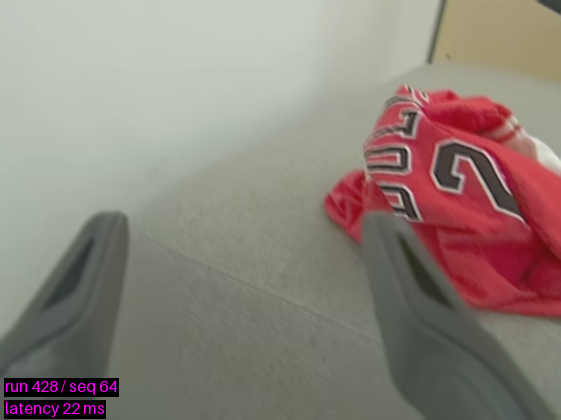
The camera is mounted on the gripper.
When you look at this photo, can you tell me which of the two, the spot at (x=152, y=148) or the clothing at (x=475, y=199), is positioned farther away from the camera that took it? spot at (x=152, y=148)
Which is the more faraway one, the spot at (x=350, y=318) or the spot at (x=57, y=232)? spot at (x=57, y=232)
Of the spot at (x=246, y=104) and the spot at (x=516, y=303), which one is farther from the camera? spot at (x=246, y=104)
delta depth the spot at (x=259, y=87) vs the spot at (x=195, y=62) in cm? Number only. 20.4
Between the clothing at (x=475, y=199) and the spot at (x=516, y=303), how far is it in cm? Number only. 9.4
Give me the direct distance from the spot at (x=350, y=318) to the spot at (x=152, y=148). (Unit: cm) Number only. 58.7
